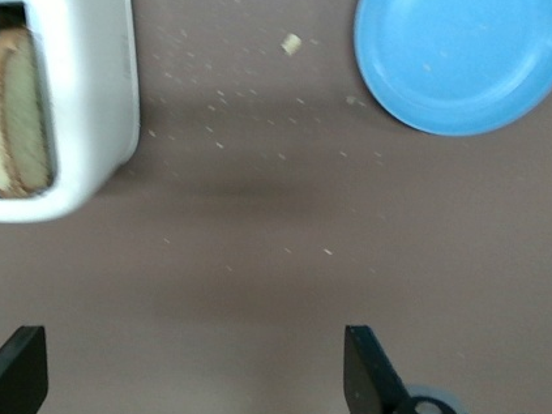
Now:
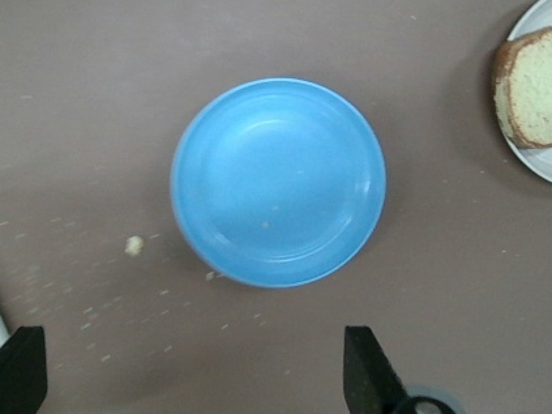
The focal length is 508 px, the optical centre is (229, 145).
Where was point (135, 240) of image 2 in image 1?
[292, 40]
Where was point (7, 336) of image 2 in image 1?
[138, 89]
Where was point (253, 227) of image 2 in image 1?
[414, 66]
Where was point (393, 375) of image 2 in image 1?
on the gripper
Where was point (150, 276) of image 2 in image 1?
[293, 80]
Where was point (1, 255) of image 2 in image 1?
[155, 8]
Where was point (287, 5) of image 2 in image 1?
out of view
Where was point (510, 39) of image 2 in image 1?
out of view
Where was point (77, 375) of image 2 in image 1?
[185, 153]
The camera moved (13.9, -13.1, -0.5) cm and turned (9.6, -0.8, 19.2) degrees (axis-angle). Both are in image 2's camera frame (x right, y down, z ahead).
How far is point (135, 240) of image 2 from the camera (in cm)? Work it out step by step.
In image 1: (292, 40)
Lens distortion: small
Corrected for the turn = (292, 40) rotated by (-9.6, 0.8, -19.2) degrees = (274, 109)
Parallax in x = 274 - 135 = 139 px
Pixels from centre = 274 - 229 = 45 px
Depth = (focal length * move right - pixels from centre * move ahead) / parallax = (508 * 13.9 - 45 * (-0.5)) / 139 = (7061.2 - (-22.5)) / 139 = 7083.7 / 139 = 51.0 cm
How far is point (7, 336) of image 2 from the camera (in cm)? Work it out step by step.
In image 1: (138, 89)
Lens distortion: small
Corrected for the turn = (138, 89) rotated by (-9.6, 0.8, -19.2) degrees = (146, 205)
Parallax in x = 146 - 7 = 139 px
Pixels from centre = 146 - 229 = -83 px
Depth = (focal length * move right - pixels from centre * move ahead) / parallax = (508 * 13.9 - (-83) * (-0.5)) / 139 = (7061.2 - 41.5) / 139 = 7019.7 / 139 = 50.5 cm
